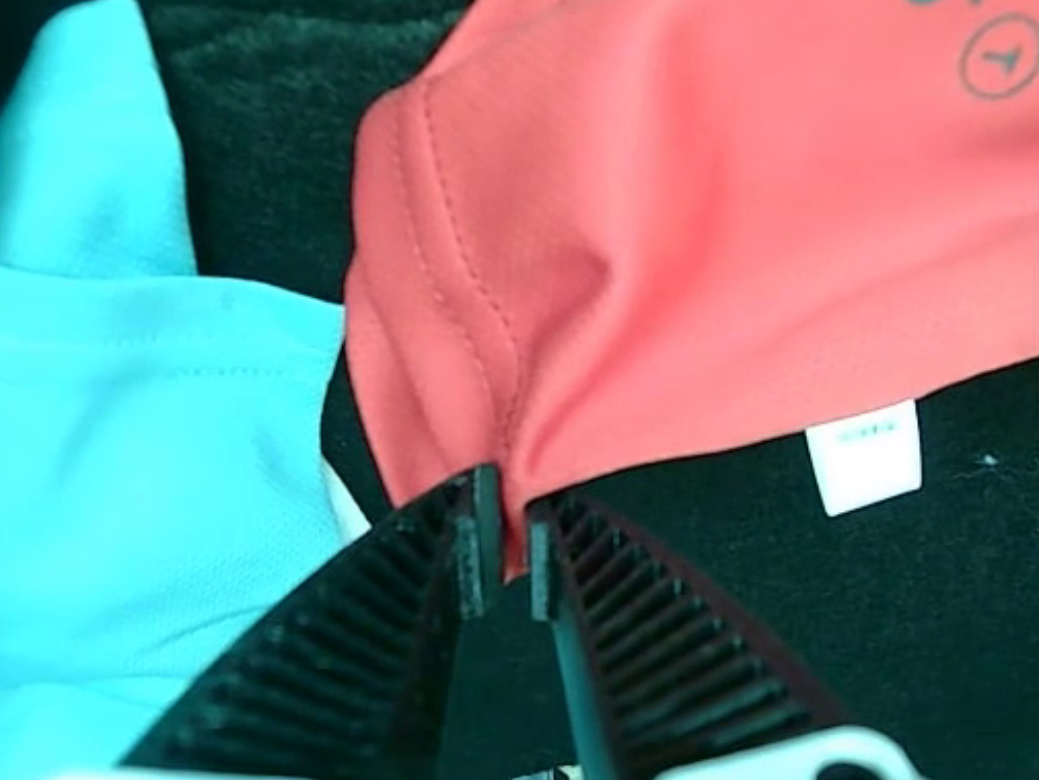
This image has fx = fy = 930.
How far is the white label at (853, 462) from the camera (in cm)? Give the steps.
True size ≈ 2.4 cm
Endpoints: (816, 473), (921, 445)
Size in pixels = sqrt((921 - 816)^2 + (473 - 445)^2) = 109 px
Depth = focal length * true size / size in pixels = 930 * 2.4 / 109 = 20.5 cm
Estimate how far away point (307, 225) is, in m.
0.177
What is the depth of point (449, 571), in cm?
11.6
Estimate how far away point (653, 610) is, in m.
0.106
